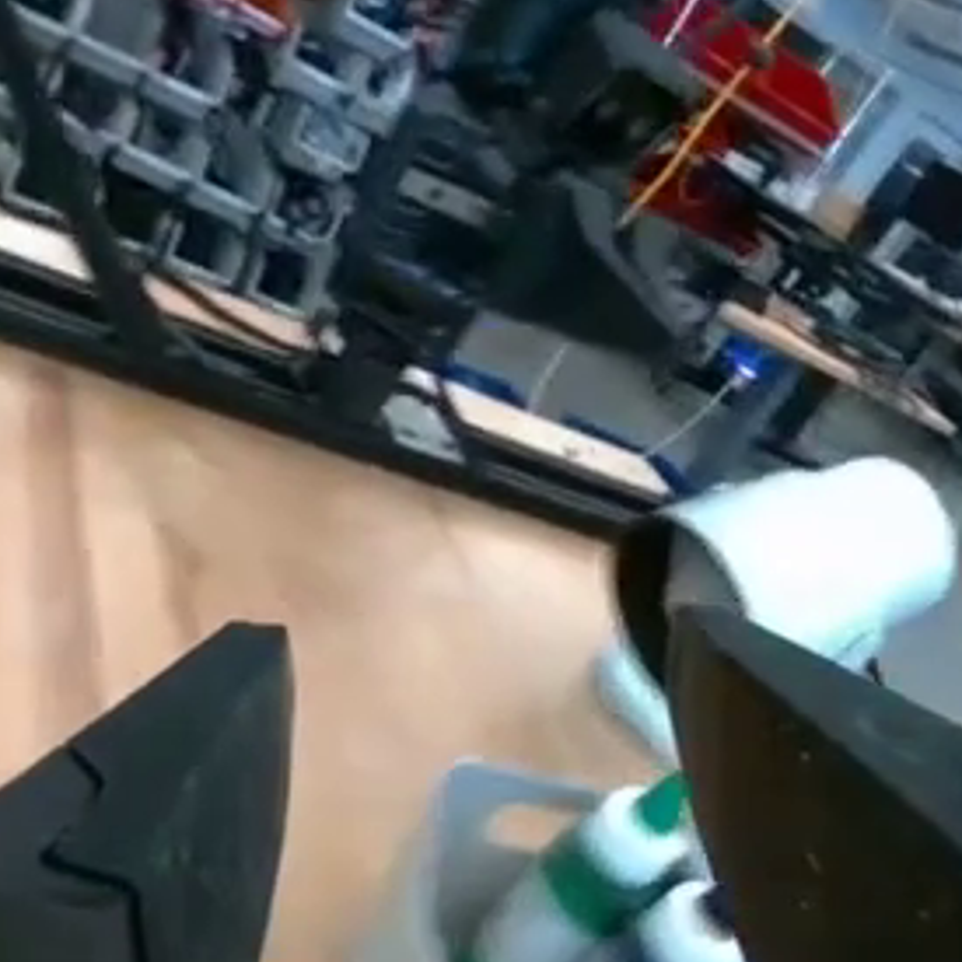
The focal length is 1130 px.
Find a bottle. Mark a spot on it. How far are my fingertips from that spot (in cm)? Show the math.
Where the fingertips would meet: pixel (485, 645), depth ≈ 10.9 cm
Bottle: pixel (592, 883), depth ≈ 34.4 cm
Forward = object depth - fingertip depth = 34.4 - 10.9 = 23.5 cm
Right of the fingertips ≈ 5.6 cm
Down from the fingertips ≈ 11.3 cm
Straight-line distance = sqrt(forward^2 + right^2 + down^2) = sqrt(23.5^2 + 5.6^2 + 11.3^2) = 26.7 cm
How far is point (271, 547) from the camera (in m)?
0.57
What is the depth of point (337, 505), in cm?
64.1
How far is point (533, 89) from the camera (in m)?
0.47
